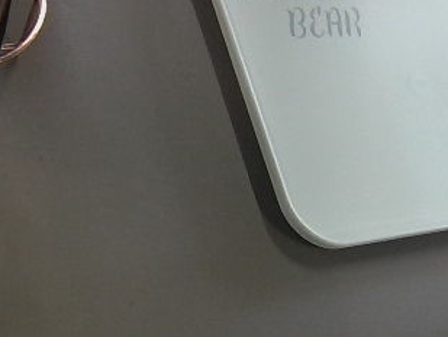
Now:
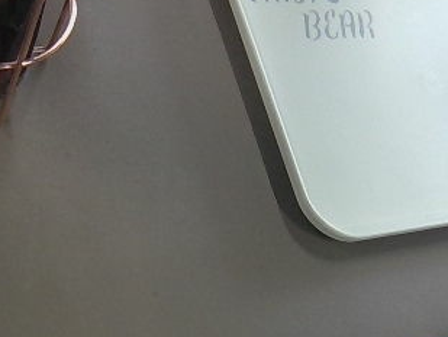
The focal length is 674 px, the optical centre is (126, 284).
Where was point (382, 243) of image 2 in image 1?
[367, 249]
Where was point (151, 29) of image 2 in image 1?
[130, 26]
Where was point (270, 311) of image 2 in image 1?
[251, 321]
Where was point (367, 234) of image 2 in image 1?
[352, 241]
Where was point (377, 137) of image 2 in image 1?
[364, 139]
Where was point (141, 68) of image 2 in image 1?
[119, 67]
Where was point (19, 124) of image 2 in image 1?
out of view
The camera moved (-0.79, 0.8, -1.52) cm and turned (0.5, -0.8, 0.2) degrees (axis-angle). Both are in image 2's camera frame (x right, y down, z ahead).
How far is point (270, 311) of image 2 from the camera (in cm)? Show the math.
Same point in image 1: (251, 321)
Lens distortion: small
Corrected for the turn = (251, 321) rotated by (-0.5, 0.8, -0.2) degrees = (261, 327)
Shift in y = 327 − 311 = 16 px
Pixels from centre = 327 − 284 = 43 px
Depth = (focal length × move down − pixels from centre × move ahead) ÷ shift = (674 × 0.8 − 43 × (-1.52)) ÷ 16 = (539.2 − (-65.36)) ÷ 16 = 604.56 ÷ 16 = 37.8 cm
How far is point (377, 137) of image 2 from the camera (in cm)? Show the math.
Same point in image 1: (364, 139)
Lens distortion: small
Corrected for the turn = (364, 139) rotated by (-0.5, 0.8, -0.2) degrees = (374, 144)
Shift in y = 144 − 137 = 7 px, too small to triangulate
Depth by eye ≈ 45.2 cm
